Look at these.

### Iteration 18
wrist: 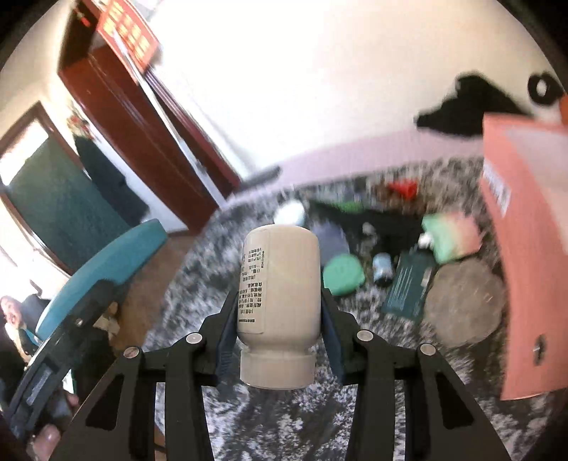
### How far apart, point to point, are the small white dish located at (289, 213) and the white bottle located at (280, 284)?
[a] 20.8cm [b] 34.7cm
[b]


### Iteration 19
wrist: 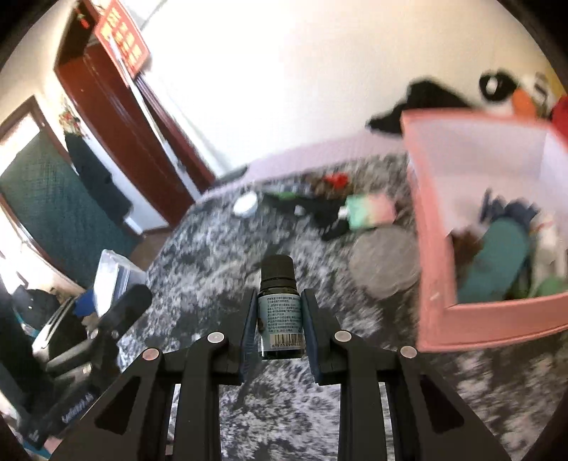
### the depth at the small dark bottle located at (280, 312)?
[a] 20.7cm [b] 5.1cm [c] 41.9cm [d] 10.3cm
[d]

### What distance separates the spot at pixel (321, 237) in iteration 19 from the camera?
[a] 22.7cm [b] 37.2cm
[b]

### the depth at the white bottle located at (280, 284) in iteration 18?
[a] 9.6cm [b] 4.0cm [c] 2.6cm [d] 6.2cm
[a]

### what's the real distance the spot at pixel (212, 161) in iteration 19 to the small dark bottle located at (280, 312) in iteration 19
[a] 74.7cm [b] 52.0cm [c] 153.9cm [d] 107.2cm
[d]

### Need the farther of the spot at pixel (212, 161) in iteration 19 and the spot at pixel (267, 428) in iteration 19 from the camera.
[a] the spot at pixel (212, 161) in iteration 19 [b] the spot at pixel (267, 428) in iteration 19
[a]

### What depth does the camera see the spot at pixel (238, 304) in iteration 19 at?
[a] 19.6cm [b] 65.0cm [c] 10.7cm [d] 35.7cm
[d]

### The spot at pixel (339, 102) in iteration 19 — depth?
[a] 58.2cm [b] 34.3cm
[a]

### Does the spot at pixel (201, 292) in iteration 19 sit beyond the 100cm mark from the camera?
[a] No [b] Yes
[a]

